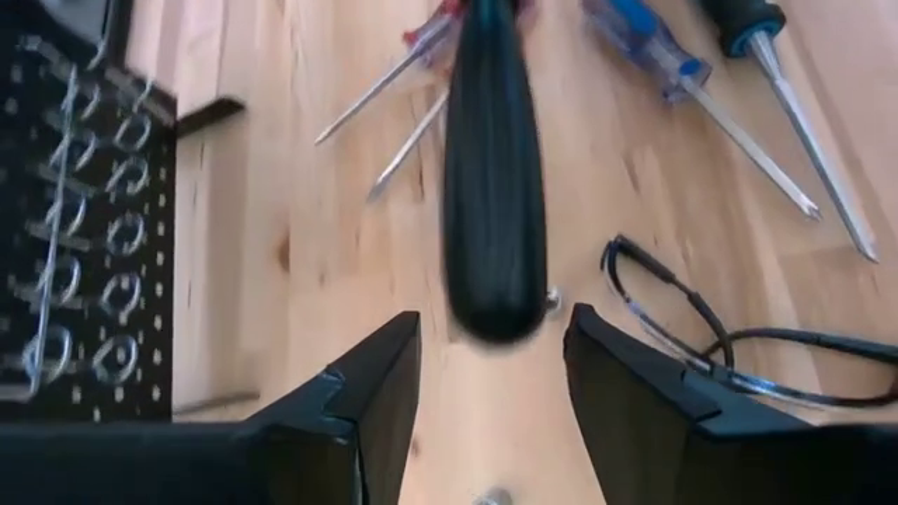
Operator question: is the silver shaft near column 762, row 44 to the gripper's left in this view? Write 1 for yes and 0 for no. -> 0
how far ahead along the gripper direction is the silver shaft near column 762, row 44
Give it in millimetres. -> 181 mm.
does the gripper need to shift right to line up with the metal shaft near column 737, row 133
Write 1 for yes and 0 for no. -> 1
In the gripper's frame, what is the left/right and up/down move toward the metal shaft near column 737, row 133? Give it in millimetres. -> 146 mm to the right, 34 mm up.
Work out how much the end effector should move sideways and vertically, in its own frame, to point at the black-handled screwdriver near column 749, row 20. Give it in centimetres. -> 15.3 cm to the right, 9.4 cm up.
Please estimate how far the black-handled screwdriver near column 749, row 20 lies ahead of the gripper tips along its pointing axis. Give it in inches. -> 7.2 in.
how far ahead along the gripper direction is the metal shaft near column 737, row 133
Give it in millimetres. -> 161 mm.
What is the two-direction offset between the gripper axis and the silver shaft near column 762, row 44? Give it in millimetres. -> 162 mm to the right, 81 mm up.
